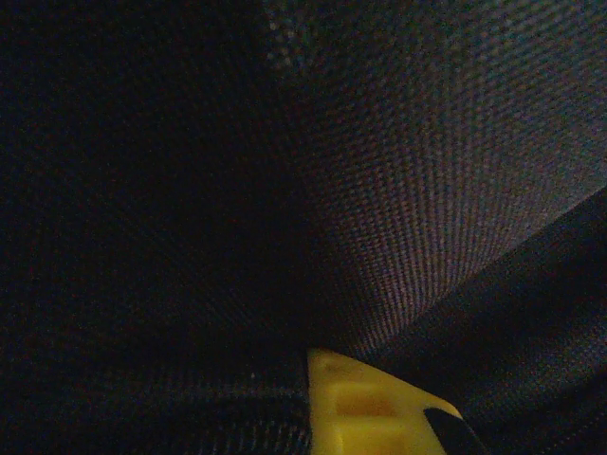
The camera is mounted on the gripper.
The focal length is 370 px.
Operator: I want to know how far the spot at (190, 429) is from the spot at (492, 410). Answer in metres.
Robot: around 0.111 meters
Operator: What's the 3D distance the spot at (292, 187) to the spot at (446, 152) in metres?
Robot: around 0.029 meters
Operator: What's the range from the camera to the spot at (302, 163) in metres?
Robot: around 0.062 meters
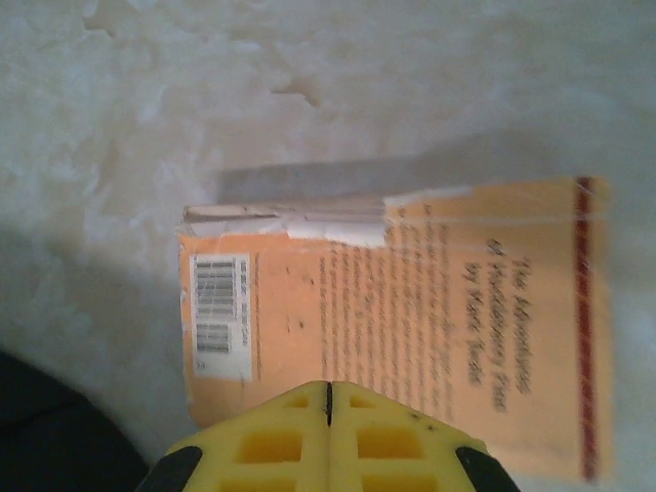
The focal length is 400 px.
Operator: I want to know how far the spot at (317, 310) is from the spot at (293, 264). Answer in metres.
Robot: around 0.022 meters
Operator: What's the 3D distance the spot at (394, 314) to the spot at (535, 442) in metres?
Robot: around 0.066 meters
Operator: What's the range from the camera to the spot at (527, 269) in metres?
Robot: around 0.141 meters
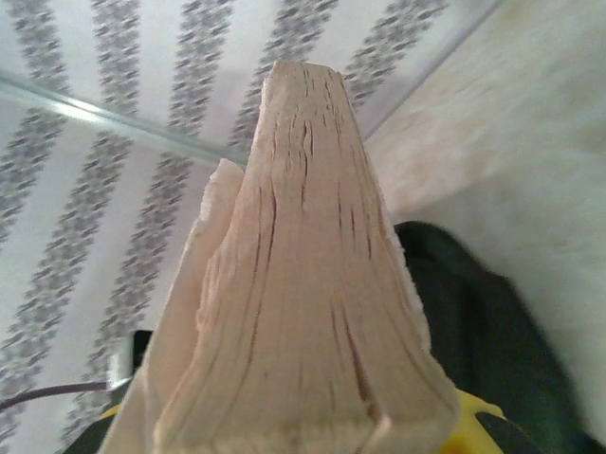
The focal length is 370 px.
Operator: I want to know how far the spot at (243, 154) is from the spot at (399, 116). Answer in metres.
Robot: around 0.400 meters
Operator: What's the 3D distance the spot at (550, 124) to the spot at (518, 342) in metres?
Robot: around 0.220 meters
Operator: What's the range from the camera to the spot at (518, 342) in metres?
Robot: around 0.227 meters
